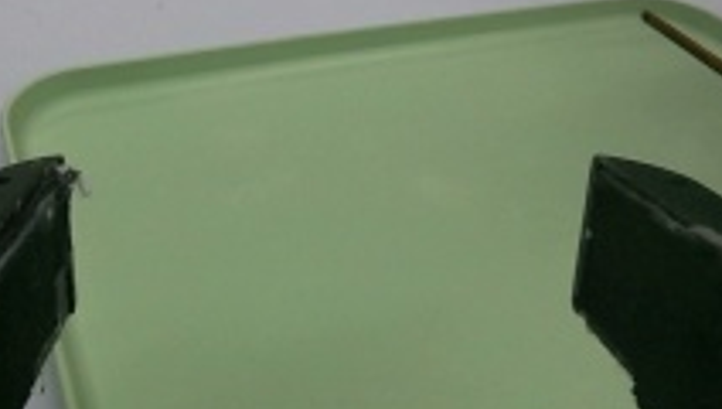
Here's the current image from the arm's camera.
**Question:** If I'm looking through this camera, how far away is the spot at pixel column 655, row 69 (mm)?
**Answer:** 391 millimeters, roughly.

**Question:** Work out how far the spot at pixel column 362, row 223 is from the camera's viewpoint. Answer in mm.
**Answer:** Roughly 266 millimeters from the viewpoint.

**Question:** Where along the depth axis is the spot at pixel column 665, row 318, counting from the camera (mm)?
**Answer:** I'd say 88 millimeters.

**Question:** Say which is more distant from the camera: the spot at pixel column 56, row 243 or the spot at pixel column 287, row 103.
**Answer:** The spot at pixel column 287, row 103 is the more distant one.

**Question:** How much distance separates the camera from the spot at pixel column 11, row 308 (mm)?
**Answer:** Roughly 76 millimeters from the viewpoint.

